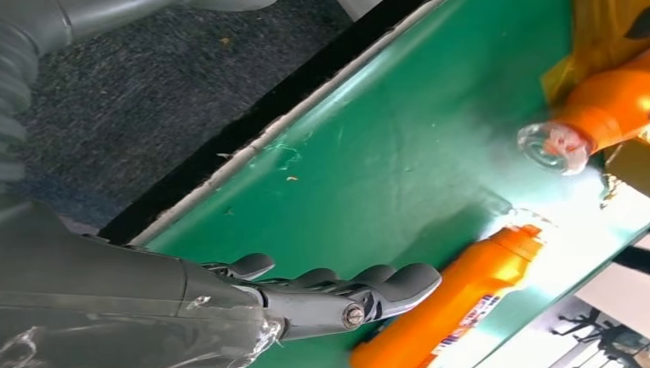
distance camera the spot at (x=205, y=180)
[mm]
287 mm
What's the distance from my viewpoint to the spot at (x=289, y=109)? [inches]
11.4 in
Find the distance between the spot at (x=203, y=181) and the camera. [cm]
28.7 cm
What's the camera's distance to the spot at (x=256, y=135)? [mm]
288 mm
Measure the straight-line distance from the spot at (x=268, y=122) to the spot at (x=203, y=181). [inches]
2.6 in
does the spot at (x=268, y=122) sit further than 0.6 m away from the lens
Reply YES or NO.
NO
